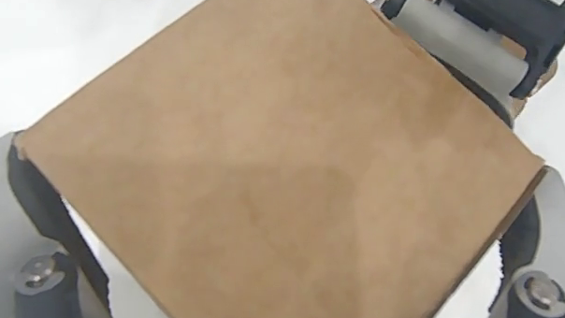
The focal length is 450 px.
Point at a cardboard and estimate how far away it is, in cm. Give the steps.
Pixel: (298, 183)
Edges: (158, 302), (426, 53)
Apparent size = √((426 - 158)² + (302 - 53)²) = 366 px
Real size ≈ 8.2 cm
Distance = focal length · real size / apparent size = 450 · 8.2 / 366 = 10.1 cm
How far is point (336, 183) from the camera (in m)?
0.096
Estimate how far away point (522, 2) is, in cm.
11.6
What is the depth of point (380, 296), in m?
0.093
